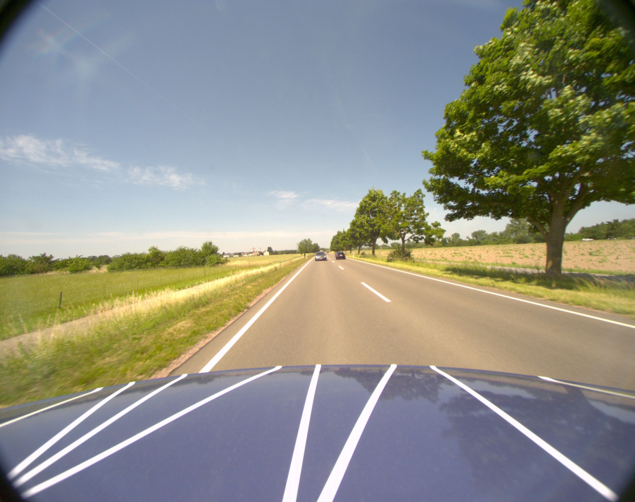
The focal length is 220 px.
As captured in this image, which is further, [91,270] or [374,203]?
[91,270]

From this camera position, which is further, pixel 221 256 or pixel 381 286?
pixel 221 256

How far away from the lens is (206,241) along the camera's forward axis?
52038 millimetres

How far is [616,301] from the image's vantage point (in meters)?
6.10

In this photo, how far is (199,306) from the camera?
718 centimetres

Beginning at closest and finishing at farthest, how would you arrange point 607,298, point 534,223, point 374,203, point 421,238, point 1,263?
point 607,298
point 534,223
point 421,238
point 374,203
point 1,263

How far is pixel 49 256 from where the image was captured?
172ft

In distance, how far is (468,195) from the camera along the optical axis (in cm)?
1051

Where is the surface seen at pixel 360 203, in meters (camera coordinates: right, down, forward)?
(7.48, -8.79, 39.62)

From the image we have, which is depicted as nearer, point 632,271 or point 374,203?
point 632,271

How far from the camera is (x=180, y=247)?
158 feet

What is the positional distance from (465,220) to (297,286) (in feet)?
31.6

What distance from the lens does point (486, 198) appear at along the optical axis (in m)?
10.3

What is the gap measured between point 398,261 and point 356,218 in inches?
650

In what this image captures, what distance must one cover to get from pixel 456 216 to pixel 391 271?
5827mm

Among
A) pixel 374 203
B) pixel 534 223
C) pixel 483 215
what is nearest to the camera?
pixel 534 223

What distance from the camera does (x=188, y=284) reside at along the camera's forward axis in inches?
819

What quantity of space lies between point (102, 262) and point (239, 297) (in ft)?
222

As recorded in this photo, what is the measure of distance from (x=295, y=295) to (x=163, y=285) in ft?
61.6

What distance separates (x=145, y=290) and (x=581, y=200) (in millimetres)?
26631

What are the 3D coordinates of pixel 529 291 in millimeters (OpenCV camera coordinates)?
(7233, 1315, 7664)

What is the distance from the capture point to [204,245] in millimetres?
51639

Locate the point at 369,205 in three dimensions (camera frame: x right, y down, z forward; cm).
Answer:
(860, -819, 3803)
